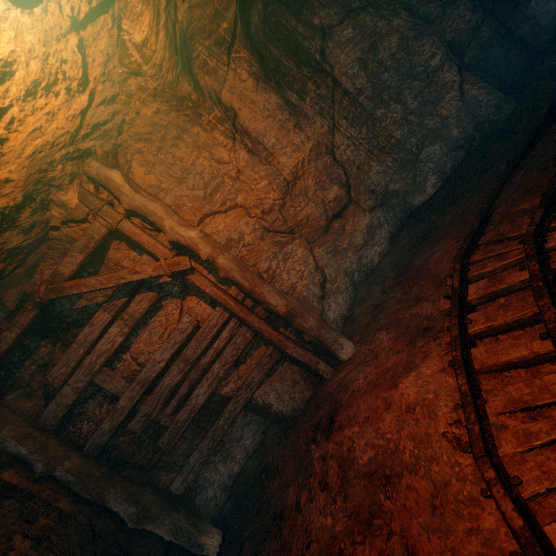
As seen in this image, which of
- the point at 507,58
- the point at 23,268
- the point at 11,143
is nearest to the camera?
the point at 11,143

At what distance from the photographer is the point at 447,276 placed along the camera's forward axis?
3318mm

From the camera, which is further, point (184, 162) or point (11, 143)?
point (184, 162)

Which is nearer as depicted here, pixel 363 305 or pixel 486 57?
pixel 363 305

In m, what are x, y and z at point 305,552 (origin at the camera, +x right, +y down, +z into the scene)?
(0.25, 2.54, 2.57)

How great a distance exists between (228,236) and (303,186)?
5.11 ft

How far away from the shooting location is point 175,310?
440 cm

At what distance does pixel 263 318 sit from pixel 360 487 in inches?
93.8

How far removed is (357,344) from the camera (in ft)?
14.2

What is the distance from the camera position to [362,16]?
4.92 meters

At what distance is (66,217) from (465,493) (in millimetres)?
5061

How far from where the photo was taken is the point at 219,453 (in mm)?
4906

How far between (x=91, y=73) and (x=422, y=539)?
4.92 meters

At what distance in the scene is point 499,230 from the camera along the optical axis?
3150 mm

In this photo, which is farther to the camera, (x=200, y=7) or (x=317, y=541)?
(x=200, y=7)

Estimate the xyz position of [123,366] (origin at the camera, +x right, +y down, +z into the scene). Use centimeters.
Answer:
(-237, 136, 428)

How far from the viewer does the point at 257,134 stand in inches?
180

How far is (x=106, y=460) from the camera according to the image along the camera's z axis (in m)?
4.22

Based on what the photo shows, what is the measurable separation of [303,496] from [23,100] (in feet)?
15.4

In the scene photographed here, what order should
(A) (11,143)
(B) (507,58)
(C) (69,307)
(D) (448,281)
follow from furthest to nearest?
(B) (507,58)
(C) (69,307)
(D) (448,281)
(A) (11,143)

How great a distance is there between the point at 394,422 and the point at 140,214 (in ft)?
13.0

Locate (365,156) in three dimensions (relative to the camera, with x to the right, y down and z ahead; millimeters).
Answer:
(1667, -2314, 5309)

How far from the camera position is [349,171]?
5207mm
